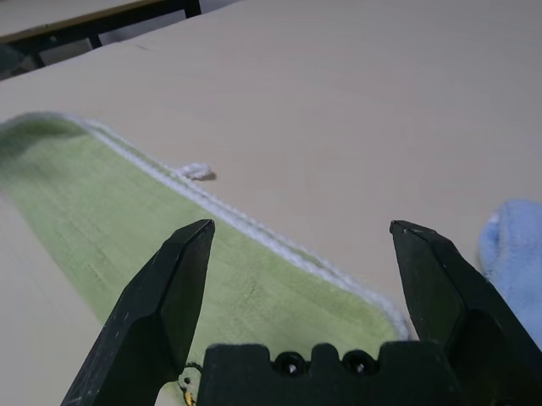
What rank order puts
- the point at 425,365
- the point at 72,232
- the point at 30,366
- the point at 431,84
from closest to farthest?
the point at 425,365 < the point at 30,366 < the point at 72,232 < the point at 431,84

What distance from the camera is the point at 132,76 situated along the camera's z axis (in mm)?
551

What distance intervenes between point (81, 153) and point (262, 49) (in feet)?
1.284

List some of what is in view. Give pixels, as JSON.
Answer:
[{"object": "green cloth", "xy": [152, 246]}]

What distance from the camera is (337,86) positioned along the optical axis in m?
0.465

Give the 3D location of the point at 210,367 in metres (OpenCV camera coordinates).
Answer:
(-0.011, 0.031, 0.063)

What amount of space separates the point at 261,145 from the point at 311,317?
8.15 inches

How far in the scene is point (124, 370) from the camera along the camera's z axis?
0.069 meters

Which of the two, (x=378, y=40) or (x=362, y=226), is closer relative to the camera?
(x=362, y=226)

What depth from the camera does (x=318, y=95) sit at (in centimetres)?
44.8

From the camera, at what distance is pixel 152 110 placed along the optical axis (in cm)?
44.6

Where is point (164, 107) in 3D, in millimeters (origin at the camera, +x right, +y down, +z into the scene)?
(-137, -131, 449)

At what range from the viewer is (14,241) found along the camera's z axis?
0.277 metres

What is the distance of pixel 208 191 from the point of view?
308mm

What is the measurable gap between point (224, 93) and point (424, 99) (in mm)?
265

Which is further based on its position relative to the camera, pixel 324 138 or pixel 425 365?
pixel 324 138

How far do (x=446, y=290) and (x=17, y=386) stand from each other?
0.228 m

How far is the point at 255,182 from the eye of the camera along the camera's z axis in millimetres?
314
